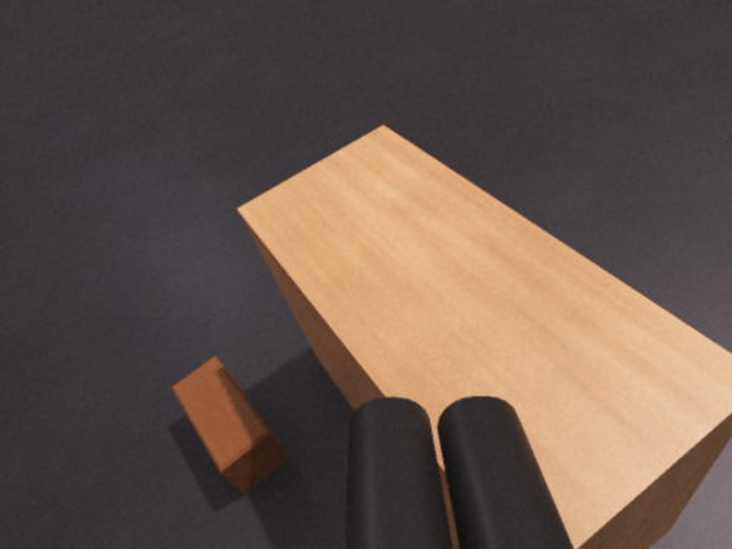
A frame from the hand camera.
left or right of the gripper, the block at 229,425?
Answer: left
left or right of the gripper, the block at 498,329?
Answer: right
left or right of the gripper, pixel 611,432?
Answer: right
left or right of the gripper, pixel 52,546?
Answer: left
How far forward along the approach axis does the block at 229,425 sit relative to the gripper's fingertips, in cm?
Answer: approximately 8.1 centimetres
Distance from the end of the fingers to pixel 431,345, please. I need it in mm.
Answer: approximately 29 millimetres
